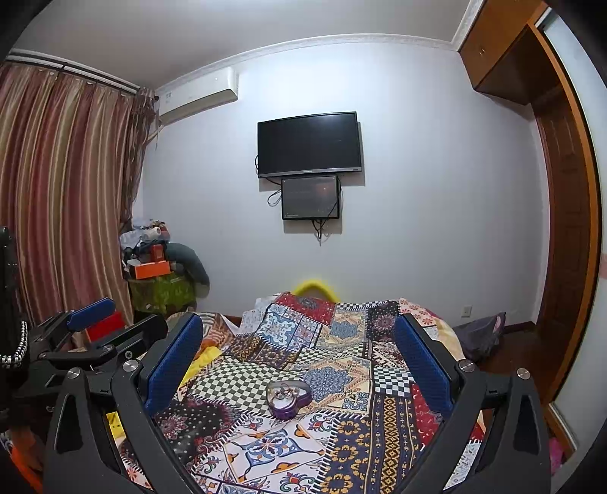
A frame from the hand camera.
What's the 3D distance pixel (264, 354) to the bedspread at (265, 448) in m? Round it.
0.4 meters
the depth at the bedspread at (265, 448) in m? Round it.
0.3 meters
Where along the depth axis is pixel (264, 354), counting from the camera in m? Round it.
0.7 meters
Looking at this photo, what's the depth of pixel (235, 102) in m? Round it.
1.7 meters
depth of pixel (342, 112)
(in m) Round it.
1.4 meters
